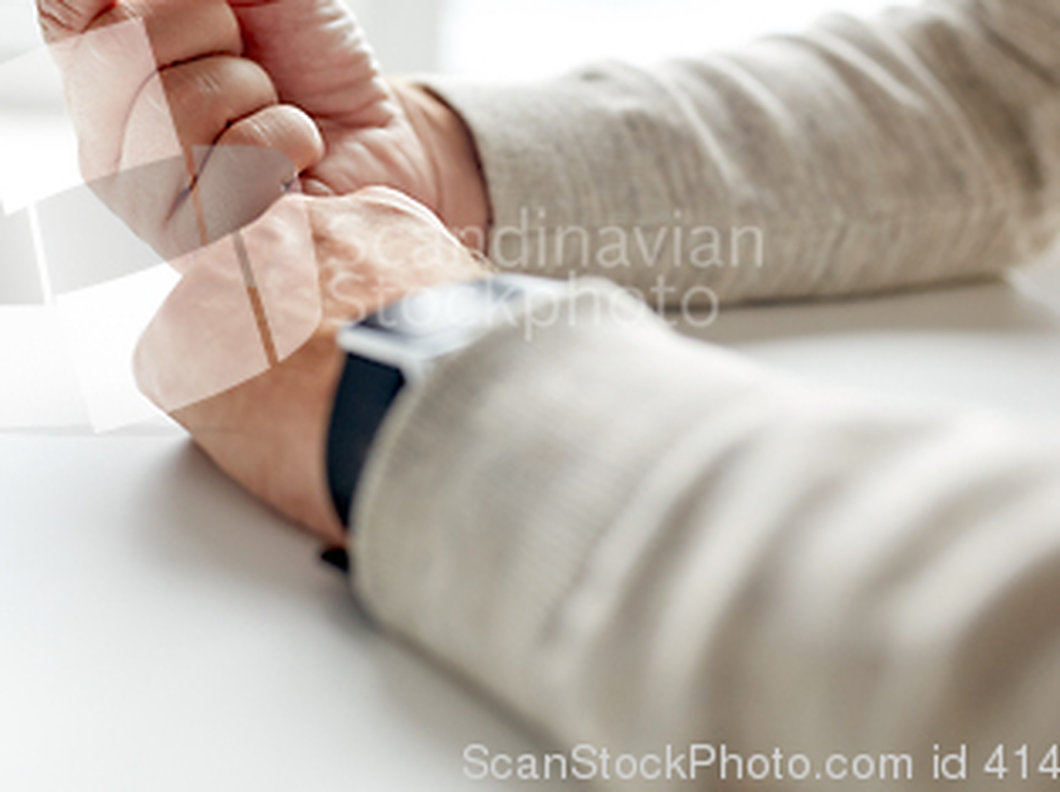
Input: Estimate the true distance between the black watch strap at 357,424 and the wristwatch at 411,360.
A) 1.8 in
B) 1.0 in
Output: B)
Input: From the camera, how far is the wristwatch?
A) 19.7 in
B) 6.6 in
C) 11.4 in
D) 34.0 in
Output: A)
